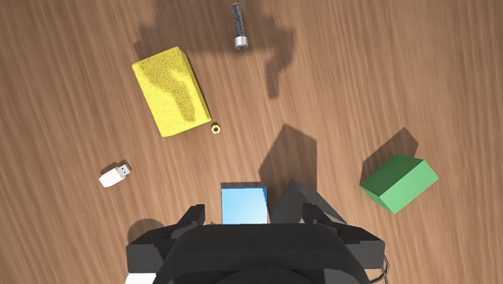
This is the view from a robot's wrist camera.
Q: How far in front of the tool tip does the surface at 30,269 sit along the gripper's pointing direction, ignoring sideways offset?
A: 4.4 in
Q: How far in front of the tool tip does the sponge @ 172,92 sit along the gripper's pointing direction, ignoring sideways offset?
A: 3.1 in
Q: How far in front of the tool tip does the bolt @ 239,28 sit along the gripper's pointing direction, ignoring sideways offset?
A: 4.0 in
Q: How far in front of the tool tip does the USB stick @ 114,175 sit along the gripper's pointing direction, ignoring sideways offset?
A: 4.0 in
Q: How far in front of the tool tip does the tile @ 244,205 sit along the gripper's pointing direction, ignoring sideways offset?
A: 3.9 in
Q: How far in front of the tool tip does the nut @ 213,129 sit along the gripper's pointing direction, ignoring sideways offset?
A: 4.1 in
